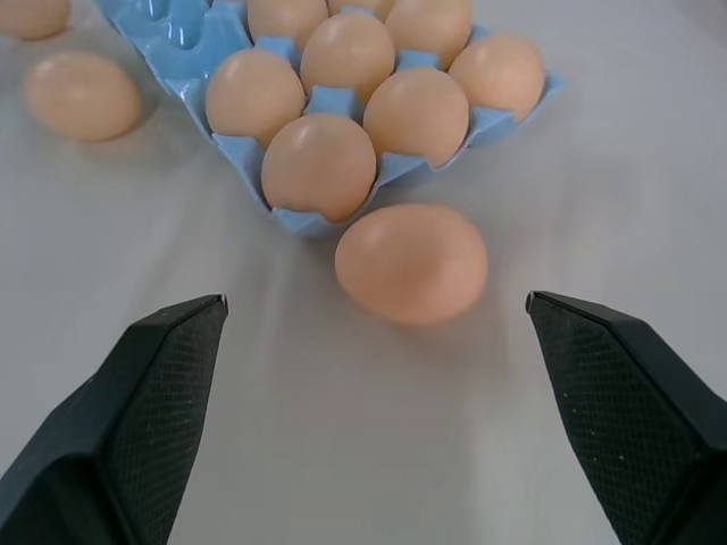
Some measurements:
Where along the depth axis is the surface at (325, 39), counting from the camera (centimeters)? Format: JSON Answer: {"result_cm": 20}
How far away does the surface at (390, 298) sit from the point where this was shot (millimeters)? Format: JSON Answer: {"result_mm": 154}
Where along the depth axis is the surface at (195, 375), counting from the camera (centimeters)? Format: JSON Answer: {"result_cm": 8}
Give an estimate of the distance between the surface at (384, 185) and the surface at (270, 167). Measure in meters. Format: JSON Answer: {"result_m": 0.06}
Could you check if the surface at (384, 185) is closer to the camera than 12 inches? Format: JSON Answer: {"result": true}
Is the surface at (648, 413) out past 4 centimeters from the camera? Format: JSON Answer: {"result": true}
